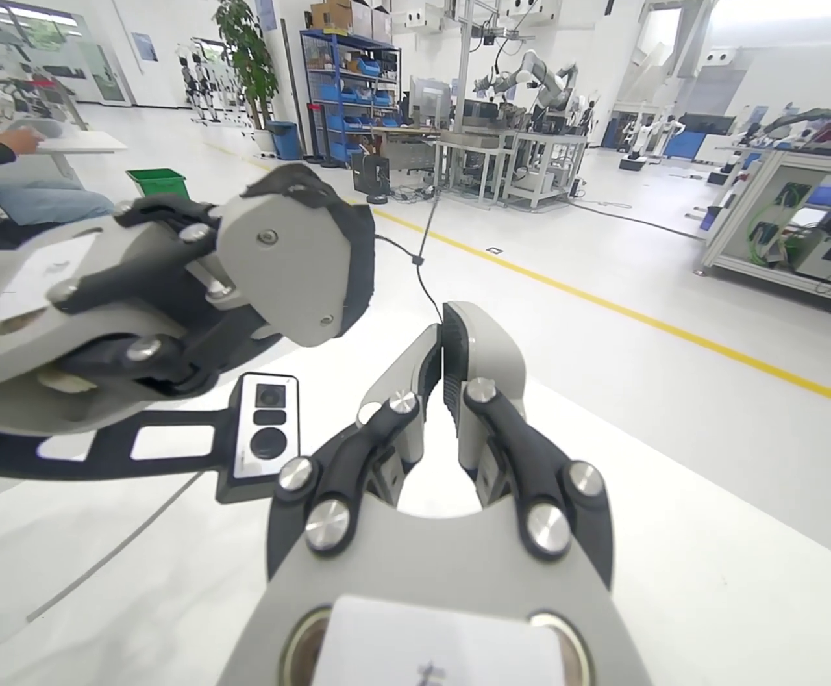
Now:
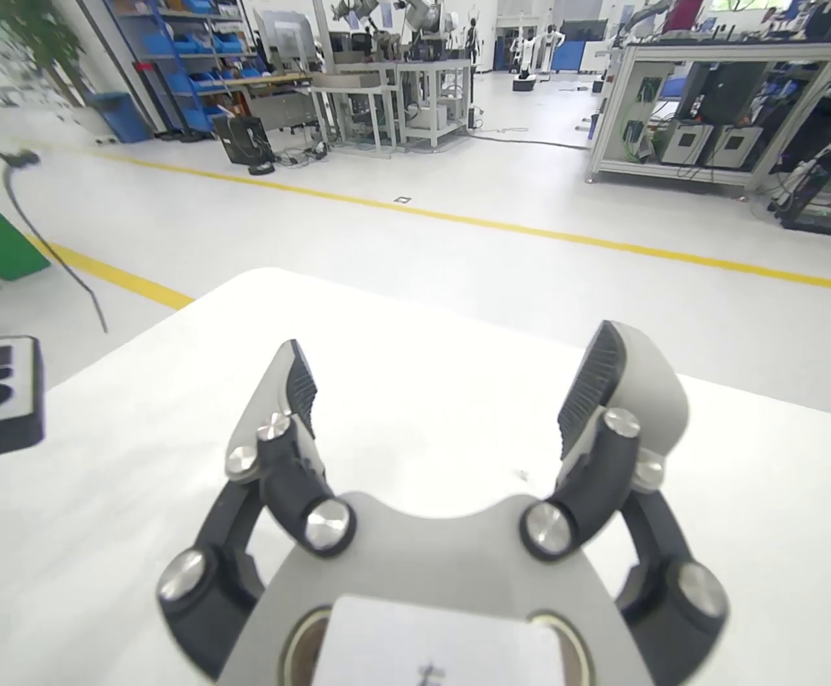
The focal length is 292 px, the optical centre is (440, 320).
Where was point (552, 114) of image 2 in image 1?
[659, 197]
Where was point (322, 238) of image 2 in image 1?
[414, 269]
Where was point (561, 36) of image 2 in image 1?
[680, 126]
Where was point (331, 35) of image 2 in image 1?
[466, 102]
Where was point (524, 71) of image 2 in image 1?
[635, 153]
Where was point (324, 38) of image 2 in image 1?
[460, 103]
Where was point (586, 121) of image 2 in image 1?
[699, 210]
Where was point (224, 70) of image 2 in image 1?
[371, 117]
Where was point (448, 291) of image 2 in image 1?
[526, 352]
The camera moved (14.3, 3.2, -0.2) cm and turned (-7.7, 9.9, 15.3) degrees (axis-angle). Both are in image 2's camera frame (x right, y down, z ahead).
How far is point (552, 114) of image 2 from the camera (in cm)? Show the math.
Same point in image 1: (659, 197)
Lens distortion: small
With the camera's turn undone = (659, 197) rotated by (7.7, -9.9, -15.3) degrees = (560, 116)
Shift in x = 560 - 552 = 8 px, too small to triangulate
Depth: about 483.2 cm
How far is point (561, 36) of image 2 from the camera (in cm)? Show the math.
Same point in image 1: (680, 126)
Lens distortion: small
With the camera's turn undone = (680, 126) rotated by (7.7, -9.9, -15.3) degrees = (565, 37)
Shift in x = 565 - 561 = 4 px, too small to triangulate
Depth: about 558.4 cm
